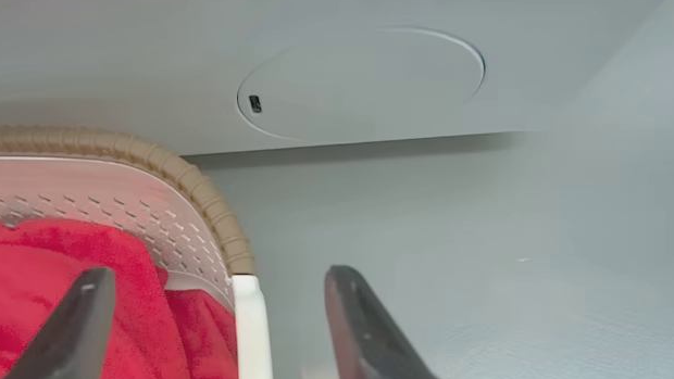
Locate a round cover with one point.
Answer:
(363, 84)

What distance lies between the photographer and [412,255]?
12.27 inches

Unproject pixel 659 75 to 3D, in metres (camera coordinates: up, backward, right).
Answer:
(0.061, -0.344, 0.176)

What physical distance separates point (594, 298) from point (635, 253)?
3.2 centimetres

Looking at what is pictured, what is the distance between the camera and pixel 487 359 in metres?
0.29

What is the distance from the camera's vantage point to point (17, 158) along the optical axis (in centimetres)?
20.3

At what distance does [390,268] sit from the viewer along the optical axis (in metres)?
0.31

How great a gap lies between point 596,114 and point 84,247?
0.28 meters

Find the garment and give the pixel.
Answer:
(32, 327)

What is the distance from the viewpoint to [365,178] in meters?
0.33

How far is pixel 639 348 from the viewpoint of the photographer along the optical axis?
0.29 m

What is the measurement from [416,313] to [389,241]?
0.04m

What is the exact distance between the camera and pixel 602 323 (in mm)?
295

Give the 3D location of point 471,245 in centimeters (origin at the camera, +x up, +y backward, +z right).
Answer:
(-3.2, -31.3, 7.3)

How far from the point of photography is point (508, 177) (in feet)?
1.07

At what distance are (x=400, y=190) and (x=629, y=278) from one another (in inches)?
4.92
